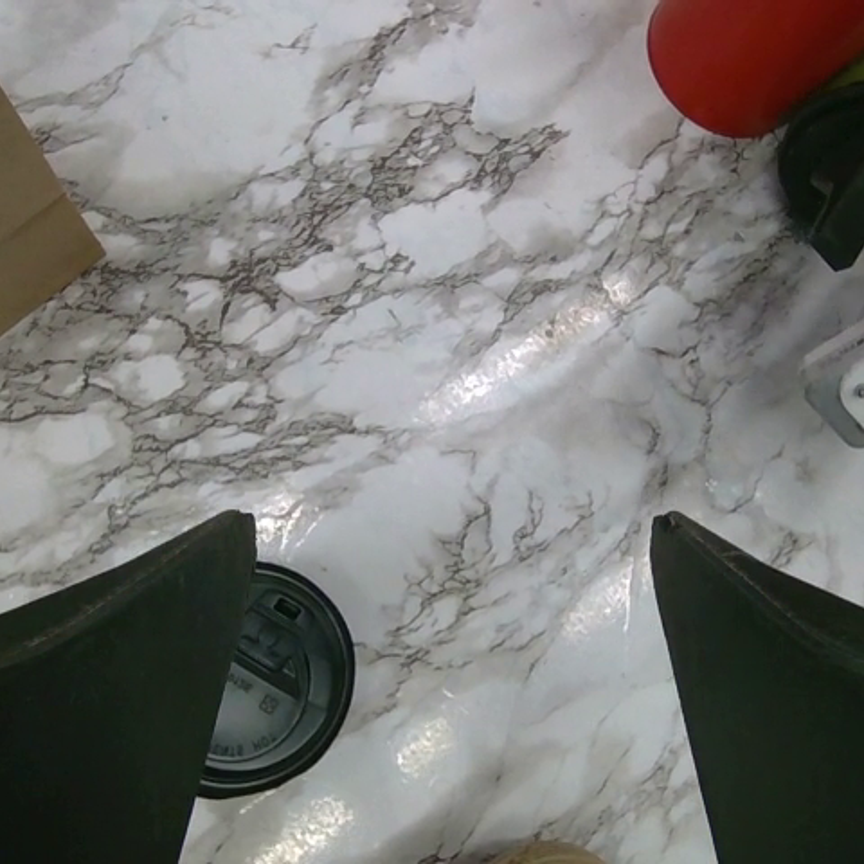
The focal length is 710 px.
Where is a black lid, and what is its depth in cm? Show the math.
Location: (292, 670)
Edges: (263, 789), (314, 586)
Size in the image = √((314 − 263)² + (789 − 586)²) = 209 px
Actual size ≈ 8.3 cm
Distance from the camera = focal length × actual size / size in the image = 710 × 8.3 / 209 = 28.2 cm
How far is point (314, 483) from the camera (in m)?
0.337
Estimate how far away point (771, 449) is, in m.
0.399
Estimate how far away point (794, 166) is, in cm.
39.9
